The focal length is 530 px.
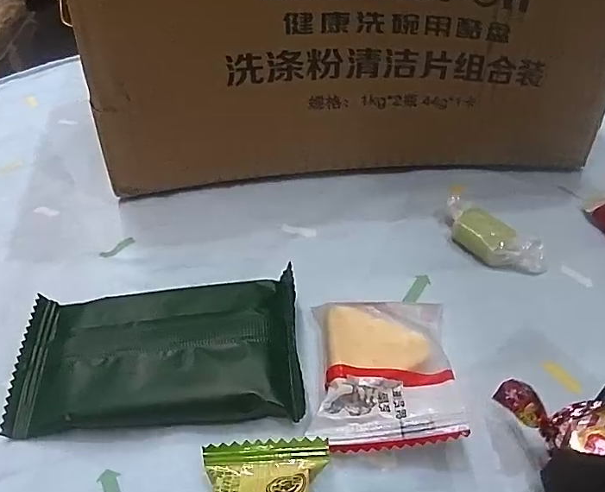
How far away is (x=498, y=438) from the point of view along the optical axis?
13.8 centimetres

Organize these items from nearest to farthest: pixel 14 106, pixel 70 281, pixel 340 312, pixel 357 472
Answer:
pixel 357 472 < pixel 340 312 < pixel 70 281 < pixel 14 106

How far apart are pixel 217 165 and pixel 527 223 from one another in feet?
0.434

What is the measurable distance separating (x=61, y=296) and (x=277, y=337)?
0.086m

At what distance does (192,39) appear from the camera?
0.592ft

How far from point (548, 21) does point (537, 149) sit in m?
0.069

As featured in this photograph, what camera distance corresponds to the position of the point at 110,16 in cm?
16.7

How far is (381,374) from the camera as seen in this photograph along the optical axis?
145 millimetres

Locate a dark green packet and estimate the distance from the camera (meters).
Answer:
(157, 361), 0.147 meters

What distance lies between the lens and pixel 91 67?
179 millimetres

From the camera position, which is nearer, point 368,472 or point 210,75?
point 368,472

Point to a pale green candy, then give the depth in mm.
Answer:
[489,236], 196 mm

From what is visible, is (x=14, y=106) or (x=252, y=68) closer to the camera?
(x=252, y=68)

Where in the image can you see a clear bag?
[386, 361]

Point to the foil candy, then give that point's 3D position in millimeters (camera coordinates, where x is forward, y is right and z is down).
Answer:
(597, 427), at (117, 78, 42)

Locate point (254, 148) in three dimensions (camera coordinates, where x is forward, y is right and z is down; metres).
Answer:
(0.218, -0.019, -0.041)

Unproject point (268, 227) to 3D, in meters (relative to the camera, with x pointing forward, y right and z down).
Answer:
(0.208, -0.013, -0.007)

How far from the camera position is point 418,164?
239 millimetres

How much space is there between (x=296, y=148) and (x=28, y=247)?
11.9 centimetres

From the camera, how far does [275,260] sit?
19.3 cm

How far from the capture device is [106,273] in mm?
189

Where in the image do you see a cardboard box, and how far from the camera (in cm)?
(351, 15), 18.5 cm
